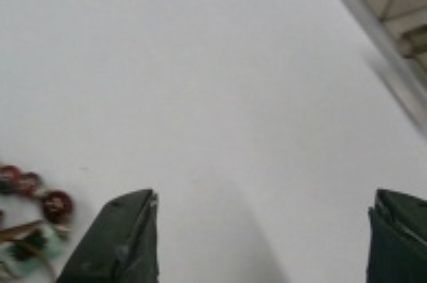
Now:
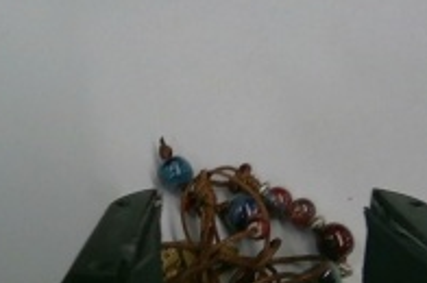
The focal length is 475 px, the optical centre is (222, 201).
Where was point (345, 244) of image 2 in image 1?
[63, 208]
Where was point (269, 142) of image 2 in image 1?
[8, 125]
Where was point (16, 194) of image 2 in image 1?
out of view
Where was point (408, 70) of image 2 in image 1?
[146, 47]
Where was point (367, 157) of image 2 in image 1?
[100, 129]
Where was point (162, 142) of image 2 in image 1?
out of view
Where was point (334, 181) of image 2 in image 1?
[67, 153]
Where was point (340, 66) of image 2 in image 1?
[82, 49]
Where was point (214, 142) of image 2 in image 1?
out of view
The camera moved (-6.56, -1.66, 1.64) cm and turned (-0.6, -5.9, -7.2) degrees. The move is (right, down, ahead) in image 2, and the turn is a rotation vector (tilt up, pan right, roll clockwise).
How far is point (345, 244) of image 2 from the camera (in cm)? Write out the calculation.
Same point in image 1: (63, 208)
Lens distortion: small
Without the rotation = (63, 208) rotated by (0.6, 5.9, 7.2) degrees = (116, 187)
Shift in x = 116 − 345 = -229 px
Pixels from centre = 116 − 222 = -106 px
Depth = (focal length × move right − pixels from centre × move ahead) / shift = (475 × (-6.56) − (-106) × 1.64) / (-229) = (-3116 − (-173.84)) / (-229) = -2942.16 / (-229) = 12.8 cm
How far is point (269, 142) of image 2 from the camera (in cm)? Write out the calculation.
Same point in image 1: (8, 125)
Lens distortion: small
Without the rotation = (8, 125) rotated by (0.6, 5.9, 7.2) degrees = (75, 101)
Shift in x = 75 − 269 = -194 px
Pixels from centre = 75 − 222 = -147 px
Depth = (focal length × move right − pixels from centre × move ahead) / shift = (475 × (-6.56) − (-147) × 1.64) / (-194) = (-3116 − (-241.08)) / (-194) = -2874.92 / (-194) = 14.8 cm
